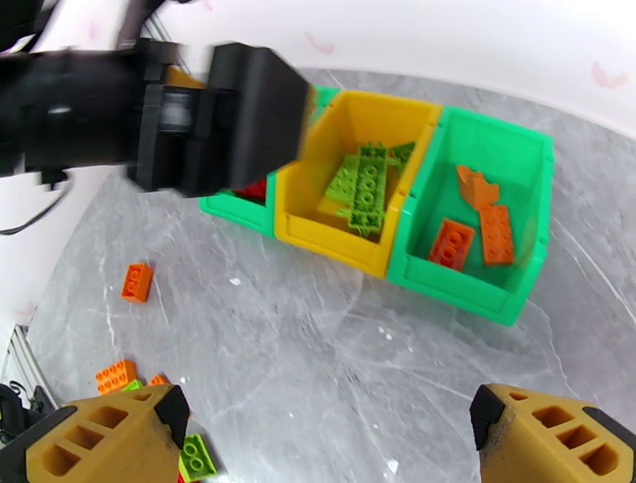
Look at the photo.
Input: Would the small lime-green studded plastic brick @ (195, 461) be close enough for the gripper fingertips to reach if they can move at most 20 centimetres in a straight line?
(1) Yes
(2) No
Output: 2
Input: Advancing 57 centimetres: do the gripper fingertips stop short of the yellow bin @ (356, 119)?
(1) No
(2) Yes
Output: 1
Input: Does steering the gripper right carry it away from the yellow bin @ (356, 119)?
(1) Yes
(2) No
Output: 2
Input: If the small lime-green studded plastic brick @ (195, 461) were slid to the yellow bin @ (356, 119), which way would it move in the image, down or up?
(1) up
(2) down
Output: 1
